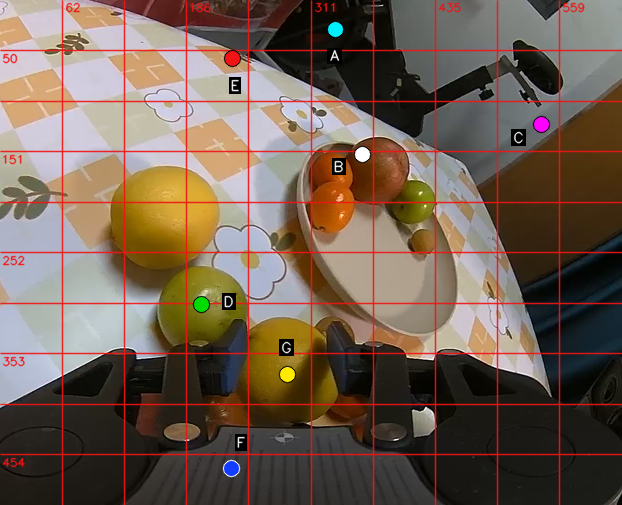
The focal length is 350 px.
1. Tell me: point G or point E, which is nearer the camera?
I'd say point G.
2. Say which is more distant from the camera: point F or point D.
My answer is point D.
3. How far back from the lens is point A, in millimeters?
I'd estimate 1105 millimeters.
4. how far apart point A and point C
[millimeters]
~892 millimeters
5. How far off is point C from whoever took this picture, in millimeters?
Close to 1123 millimeters.
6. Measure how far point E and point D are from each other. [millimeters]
Approximately 315 millimeters.
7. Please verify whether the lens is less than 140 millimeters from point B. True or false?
False
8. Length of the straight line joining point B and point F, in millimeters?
The distance is about 288 millimeters.
